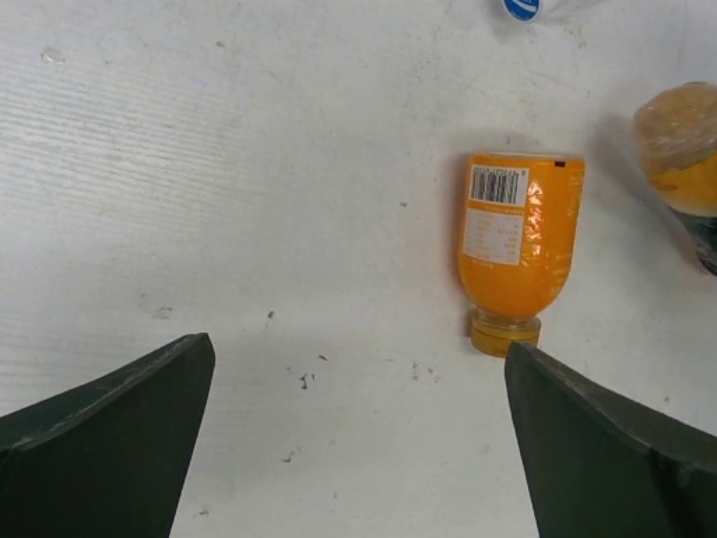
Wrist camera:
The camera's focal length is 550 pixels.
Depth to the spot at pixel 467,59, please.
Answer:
12.8 in.
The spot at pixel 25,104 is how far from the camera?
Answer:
9.2 in.
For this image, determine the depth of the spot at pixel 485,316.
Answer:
12.5 in.
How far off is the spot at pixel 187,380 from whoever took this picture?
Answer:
5.2 in.
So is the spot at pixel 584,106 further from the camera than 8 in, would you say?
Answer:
Yes.
